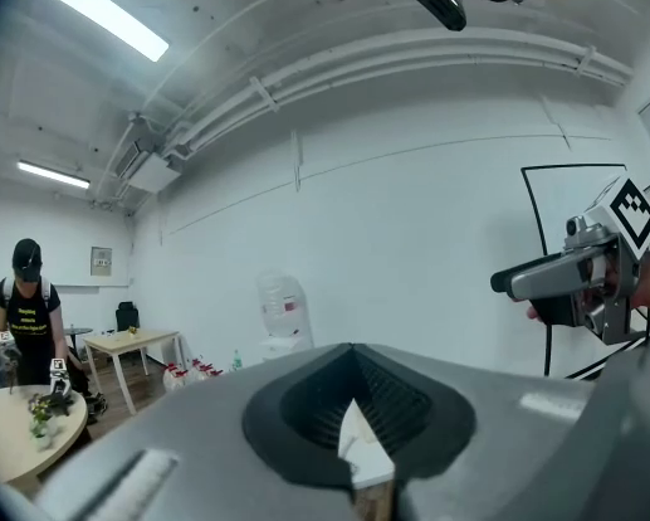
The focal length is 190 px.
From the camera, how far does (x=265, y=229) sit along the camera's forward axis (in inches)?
67.51

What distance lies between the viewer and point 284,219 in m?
1.634

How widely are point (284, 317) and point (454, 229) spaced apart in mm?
1341

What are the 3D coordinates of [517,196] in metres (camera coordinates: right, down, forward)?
(1.349, -0.440, 0.900)

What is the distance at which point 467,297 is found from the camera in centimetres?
104.8

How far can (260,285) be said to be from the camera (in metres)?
1.387

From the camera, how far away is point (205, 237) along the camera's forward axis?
2.095m

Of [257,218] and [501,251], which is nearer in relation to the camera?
[501,251]

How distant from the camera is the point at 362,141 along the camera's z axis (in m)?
1.391

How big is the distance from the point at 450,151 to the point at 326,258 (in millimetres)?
1272

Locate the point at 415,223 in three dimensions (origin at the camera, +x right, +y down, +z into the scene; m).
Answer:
(0.625, -0.256, 1.204)

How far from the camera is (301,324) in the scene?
1462mm

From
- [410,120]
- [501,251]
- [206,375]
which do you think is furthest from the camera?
[206,375]

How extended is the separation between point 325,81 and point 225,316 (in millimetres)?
2354

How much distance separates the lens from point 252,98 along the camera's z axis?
128.2 centimetres

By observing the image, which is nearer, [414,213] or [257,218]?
[414,213]

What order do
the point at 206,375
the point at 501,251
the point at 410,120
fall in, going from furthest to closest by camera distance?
the point at 206,375 → the point at 410,120 → the point at 501,251

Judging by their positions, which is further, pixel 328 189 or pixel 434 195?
pixel 328 189

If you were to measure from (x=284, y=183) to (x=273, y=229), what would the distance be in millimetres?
441

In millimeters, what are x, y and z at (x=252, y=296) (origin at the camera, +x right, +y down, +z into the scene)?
(-686, 338, 1750)

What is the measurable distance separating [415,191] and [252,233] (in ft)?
4.863

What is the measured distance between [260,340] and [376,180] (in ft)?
5.617

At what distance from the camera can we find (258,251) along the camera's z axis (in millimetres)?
1737
